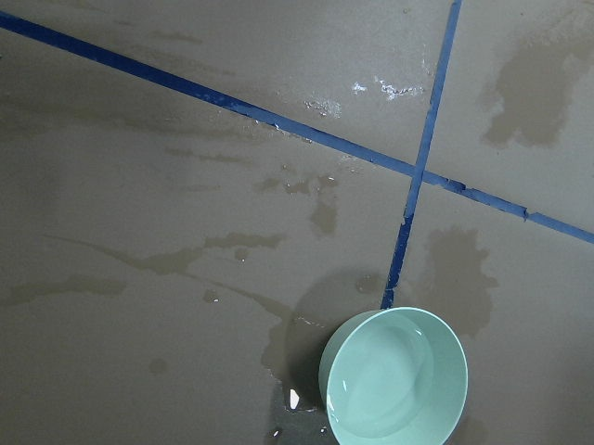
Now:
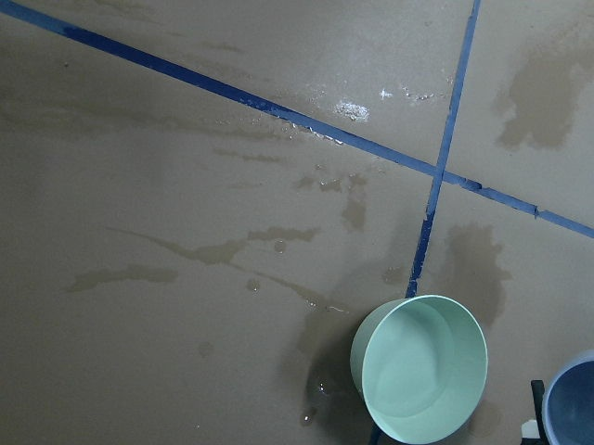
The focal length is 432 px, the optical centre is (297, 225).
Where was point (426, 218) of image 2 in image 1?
[404, 222]
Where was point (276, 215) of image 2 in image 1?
[236, 220]
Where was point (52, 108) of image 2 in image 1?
out of view
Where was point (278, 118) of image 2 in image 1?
[239, 114]
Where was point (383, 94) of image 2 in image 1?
[357, 87]
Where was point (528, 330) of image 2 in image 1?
[516, 341]
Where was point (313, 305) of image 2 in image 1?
[278, 317]
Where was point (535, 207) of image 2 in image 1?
[524, 209]
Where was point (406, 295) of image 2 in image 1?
[382, 305]
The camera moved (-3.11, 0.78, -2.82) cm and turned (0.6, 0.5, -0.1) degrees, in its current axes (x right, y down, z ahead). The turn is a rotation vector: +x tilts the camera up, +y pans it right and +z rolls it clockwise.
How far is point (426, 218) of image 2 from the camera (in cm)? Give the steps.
In image 1: (404, 222)
Lens distortion: small
Corrected for the turn = (404, 222) rotated by (-0.6, -0.5, 0.1) degrees = (400, 227)
Disparity in x = 400 - 426 = -26 px
Pixels from centre = 400 - 297 = 103 px
Depth = (focal length * move right - pixels from centre * move ahead) / disparity = (432 * (-3.11) - 103 * (-2.82)) / (-26) = (-1343.52 - (-290.46)) / (-26) = -1053.06 / (-26) = 40.5 cm
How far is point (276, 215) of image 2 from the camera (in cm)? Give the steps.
In image 1: (236, 220)
Lens distortion: small
Corrected for the turn = (236, 220) rotated by (-0.6, -0.5, 0.1) degrees = (232, 224)
Disparity in x = 232 - 276 = -44 px
Pixels from centre = 232 - 297 = -65 px
Depth = (focal length * move right - pixels from centre * move ahead) / disparity = (432 * (-3.11) - (-65) * (-2.82)) / (-44) = (-1343.52 - 183.3) / (-44) = -1526.82 / (-44) = 34.7 cm
